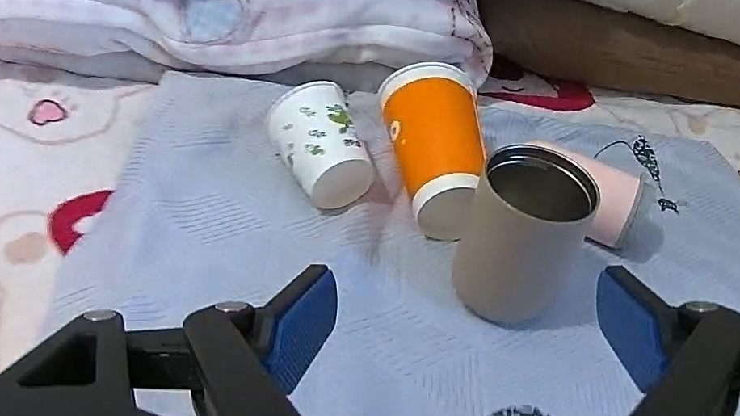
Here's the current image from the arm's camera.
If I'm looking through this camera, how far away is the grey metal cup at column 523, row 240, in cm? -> 35.3 centimetres.
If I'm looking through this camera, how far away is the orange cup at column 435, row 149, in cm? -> 45.5 centimetres.
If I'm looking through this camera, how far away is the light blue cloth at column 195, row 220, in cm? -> 40.7 centimetres.
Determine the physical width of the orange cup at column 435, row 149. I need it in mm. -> 70 millimetres.
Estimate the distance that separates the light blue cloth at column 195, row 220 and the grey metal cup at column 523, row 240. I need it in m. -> 0.236 metres.
